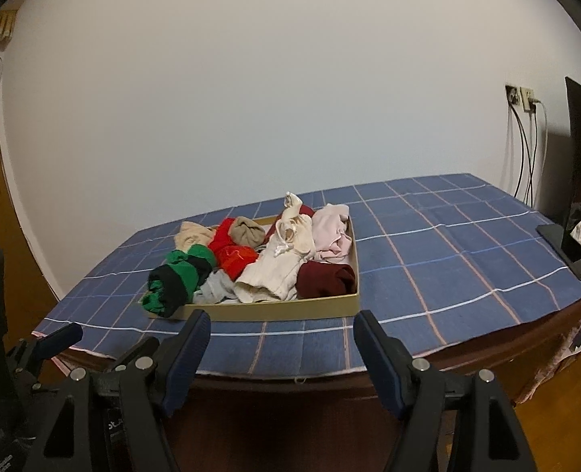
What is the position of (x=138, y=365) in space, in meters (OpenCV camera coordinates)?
(-0.051, 0.043, 0.063)

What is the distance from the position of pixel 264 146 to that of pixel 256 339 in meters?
0.546

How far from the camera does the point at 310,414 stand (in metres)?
0.209

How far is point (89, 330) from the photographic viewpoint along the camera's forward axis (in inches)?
11.91

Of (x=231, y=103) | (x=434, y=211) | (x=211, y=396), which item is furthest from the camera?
(x=231, y=103)

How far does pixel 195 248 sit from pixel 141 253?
33.8 cm

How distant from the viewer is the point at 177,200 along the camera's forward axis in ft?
2.448

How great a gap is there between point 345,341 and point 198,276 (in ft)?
0.680

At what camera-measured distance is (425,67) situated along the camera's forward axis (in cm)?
50.2

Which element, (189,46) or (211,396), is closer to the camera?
(211,396)

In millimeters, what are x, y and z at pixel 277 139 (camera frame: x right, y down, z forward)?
(-35, -267, 645)

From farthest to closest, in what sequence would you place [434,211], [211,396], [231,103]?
[231,103] → [434,211] → [211,396]

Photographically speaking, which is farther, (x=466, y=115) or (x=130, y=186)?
(x=130, y=186)

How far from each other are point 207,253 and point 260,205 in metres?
0.363

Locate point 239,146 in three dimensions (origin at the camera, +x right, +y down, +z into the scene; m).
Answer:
(-0.143, -0.255, 0.661)

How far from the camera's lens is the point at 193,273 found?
0.308 meters

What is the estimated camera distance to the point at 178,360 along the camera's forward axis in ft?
0.235

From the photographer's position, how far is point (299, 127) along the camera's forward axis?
62.6 centimetres

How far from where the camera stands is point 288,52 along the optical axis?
52.8 centimetres

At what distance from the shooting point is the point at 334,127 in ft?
2.029

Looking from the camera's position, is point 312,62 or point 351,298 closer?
point 351,298

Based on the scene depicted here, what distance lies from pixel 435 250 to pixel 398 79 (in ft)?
1.665

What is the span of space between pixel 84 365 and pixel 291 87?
0.759 m
